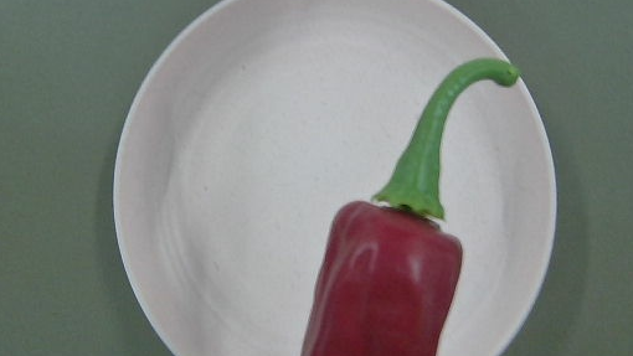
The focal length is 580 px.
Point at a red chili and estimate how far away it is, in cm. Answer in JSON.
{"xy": [389, 275], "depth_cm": 11.8}
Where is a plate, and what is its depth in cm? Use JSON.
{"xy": [276, 113], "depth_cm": 29.1}
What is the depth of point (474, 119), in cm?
27.7
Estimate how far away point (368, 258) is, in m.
0.12
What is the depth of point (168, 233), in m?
0.28
